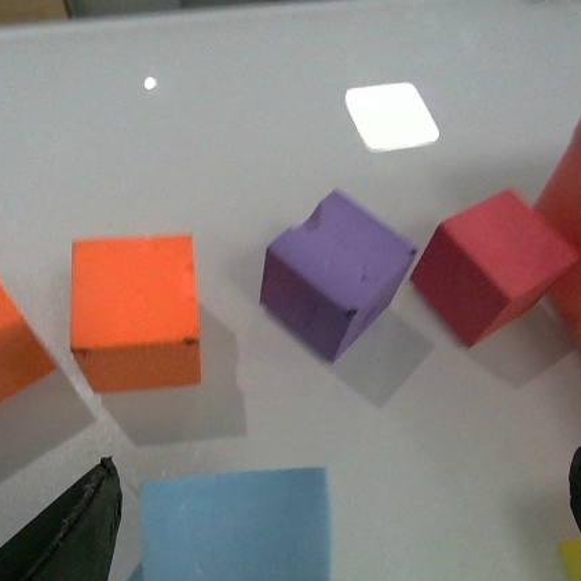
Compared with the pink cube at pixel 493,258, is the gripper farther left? Yes.
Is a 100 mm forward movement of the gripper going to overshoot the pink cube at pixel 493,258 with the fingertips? No.
